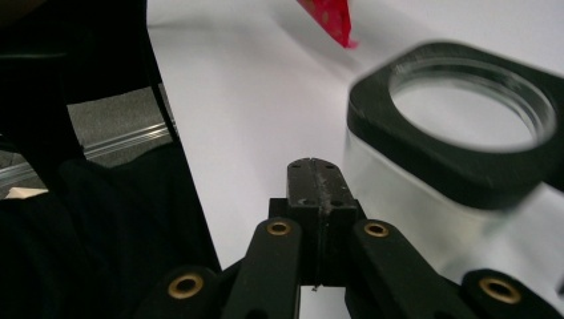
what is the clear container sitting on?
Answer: it's on a plain white tabletop.
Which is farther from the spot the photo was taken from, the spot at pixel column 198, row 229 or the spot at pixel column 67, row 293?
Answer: spot at pixel column 198, row 229
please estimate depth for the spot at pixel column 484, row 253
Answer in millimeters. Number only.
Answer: 150
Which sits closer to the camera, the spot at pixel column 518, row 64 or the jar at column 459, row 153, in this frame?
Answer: jar at column 459, row 153
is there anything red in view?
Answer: yes, there's something red with lighter spots near the top, partly cut off.
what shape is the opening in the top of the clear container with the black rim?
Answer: it's round.
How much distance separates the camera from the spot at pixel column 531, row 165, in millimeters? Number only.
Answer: 85
